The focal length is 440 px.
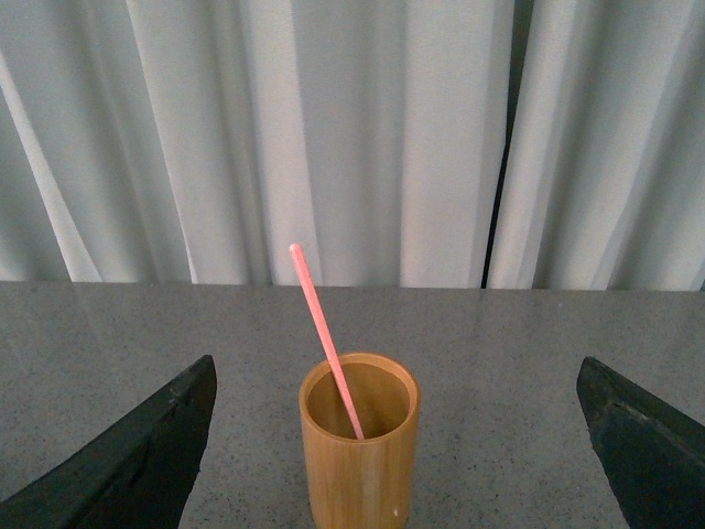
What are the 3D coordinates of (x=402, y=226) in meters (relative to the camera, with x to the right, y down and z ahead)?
(0.068, -0.061, 0.608)

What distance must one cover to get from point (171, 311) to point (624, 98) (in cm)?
63.2

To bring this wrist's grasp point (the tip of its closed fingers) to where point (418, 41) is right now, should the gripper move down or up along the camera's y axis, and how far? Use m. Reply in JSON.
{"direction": "up", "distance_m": 0.276}

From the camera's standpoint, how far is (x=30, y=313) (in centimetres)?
61.0

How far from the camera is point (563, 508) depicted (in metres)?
0.35

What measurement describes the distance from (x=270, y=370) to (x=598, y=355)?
38.7 cm

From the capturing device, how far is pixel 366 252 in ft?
2.14

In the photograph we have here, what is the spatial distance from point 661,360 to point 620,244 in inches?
6.73

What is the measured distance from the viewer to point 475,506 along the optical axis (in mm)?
356

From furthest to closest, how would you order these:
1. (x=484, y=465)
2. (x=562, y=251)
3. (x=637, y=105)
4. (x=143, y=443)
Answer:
(x=562, y=251) → (x=637, y=105) → (x=484, y=465) → (x=143, y=443)

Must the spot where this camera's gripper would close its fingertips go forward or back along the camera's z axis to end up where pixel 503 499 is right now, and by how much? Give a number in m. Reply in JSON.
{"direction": "forward", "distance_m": 0.261}

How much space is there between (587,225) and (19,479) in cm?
69.9

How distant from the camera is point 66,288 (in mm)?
666

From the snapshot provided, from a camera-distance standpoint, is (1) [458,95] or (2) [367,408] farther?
(1) [458,95]

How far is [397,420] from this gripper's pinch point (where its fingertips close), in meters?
0.25

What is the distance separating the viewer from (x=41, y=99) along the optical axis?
522 millimetres

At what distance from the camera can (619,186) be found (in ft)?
1.81

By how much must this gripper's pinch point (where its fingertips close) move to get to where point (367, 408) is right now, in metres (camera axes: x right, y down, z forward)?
(0.003, 0.084, 0.240)

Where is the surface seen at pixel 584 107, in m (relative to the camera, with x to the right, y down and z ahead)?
(0.286, -0.202, 0.539)

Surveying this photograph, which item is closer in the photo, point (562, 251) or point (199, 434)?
point (199, 434)

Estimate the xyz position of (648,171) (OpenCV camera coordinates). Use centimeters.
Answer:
(37.5, -12.6, 55.2)

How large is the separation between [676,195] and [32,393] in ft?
2.71

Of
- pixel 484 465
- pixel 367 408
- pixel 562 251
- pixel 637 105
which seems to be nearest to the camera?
pixel 367 408

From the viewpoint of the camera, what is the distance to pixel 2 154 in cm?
60.1

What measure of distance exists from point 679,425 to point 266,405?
1.390ft

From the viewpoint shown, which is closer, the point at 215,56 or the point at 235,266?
the point at 215,56

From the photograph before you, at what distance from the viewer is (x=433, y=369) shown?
1.640 ft
